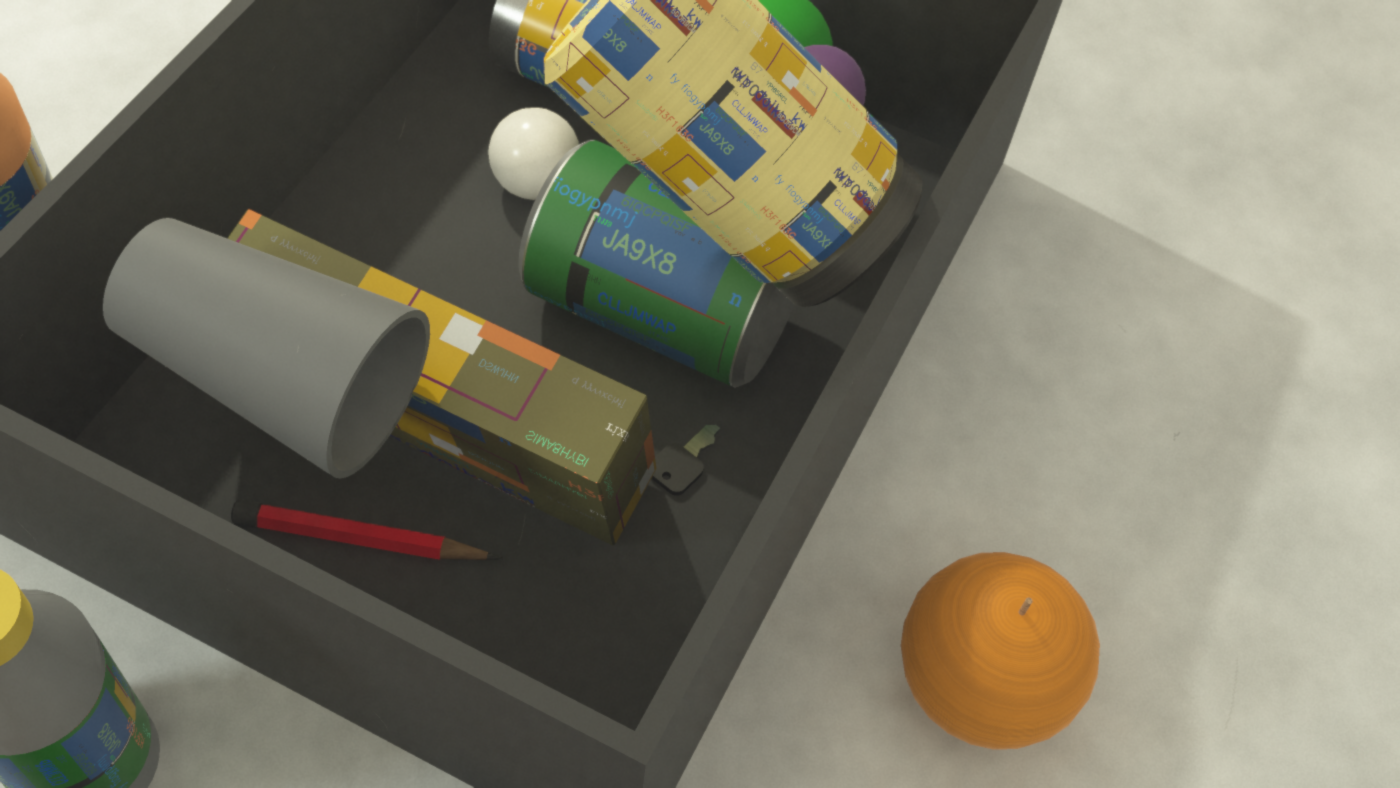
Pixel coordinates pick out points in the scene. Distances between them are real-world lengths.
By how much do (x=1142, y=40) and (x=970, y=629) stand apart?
410 millimetres

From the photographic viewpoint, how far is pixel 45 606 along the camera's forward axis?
0.486 meters

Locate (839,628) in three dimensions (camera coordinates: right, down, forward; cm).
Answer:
(5.7, 9.6, 62.3)

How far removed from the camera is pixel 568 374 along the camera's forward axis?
0.573 m

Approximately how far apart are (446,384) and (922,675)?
21.0cm

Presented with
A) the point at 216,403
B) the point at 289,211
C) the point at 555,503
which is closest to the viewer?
the point at 555,503

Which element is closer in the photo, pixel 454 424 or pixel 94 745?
pixel 94 745

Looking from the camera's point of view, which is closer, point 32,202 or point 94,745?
point 94,745

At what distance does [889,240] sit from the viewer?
570 mm

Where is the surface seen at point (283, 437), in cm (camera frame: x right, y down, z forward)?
(-14.5, 1.5, 52.8)

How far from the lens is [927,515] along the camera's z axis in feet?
2.148

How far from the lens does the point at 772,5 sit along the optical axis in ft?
2.187

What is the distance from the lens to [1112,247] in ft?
2.438

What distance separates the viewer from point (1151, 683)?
0.620 metres

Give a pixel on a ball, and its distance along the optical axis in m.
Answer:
(529,149), 0.695 m

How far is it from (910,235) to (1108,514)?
0.169m

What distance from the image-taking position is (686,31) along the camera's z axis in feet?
1.752

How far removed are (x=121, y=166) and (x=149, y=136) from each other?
0.017 meters

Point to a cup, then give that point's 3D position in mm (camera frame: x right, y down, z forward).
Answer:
(271,340), at (-146, -18, 516)
